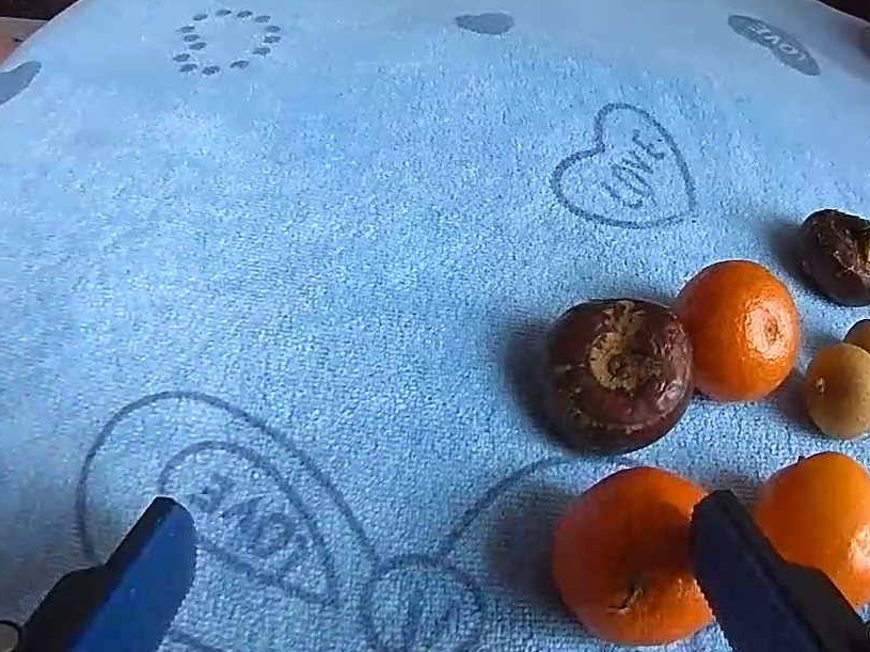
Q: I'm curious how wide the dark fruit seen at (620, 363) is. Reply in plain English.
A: The estimated width of the dark fruit seen at (620, 363) is 3.6 cm.
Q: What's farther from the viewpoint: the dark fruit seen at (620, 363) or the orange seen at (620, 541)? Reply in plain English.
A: Between the dark fruit seen at (620, 363) and the orange seen at (620, 541), the greater distance from the camera belongs to the dark fruit.
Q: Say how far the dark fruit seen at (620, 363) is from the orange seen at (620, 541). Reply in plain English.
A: The dark fruit seen at (620, 363) and the orange seen at (620, 541) are 5.1 cm apart.
